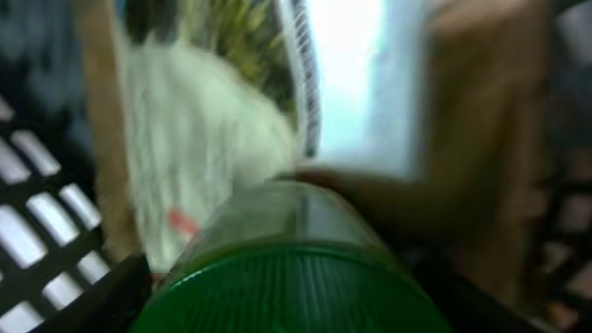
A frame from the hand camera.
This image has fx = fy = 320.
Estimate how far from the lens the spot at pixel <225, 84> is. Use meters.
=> 0.144 meters
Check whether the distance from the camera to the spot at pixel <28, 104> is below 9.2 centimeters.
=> no
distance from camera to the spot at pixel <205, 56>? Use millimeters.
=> 141 millimeters
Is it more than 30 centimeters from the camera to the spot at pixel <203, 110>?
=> no
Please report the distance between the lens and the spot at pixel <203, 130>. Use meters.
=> 0.148 meters
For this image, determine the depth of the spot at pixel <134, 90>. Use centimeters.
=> 15.2 centimeters
